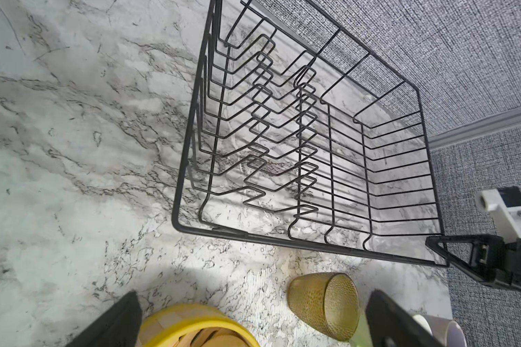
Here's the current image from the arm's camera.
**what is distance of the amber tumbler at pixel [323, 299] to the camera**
roughly 278 mm

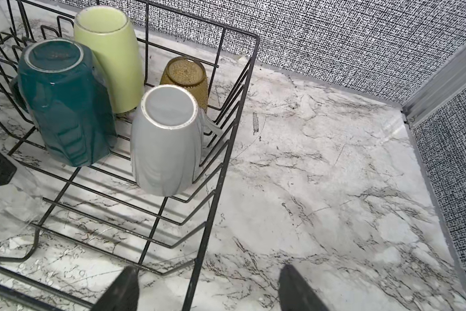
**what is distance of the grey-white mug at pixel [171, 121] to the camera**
roughly 212 mm

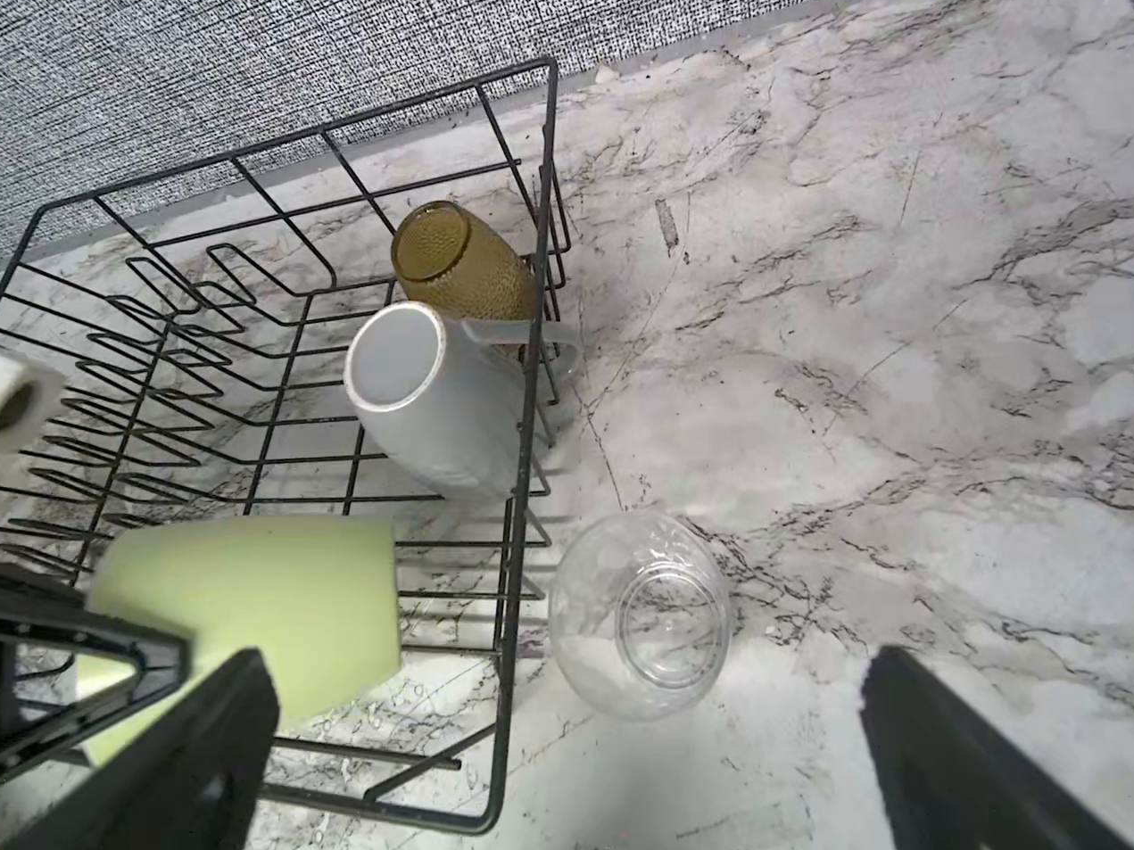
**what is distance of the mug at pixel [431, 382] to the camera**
roughly 256 mm

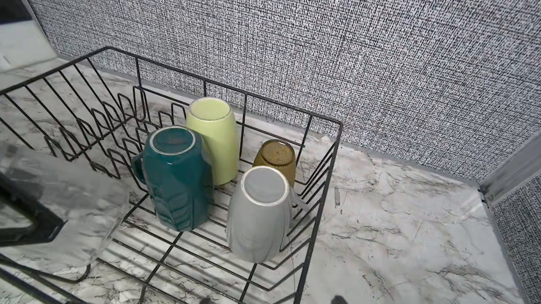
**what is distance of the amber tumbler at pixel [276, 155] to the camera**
roughly 305 mm

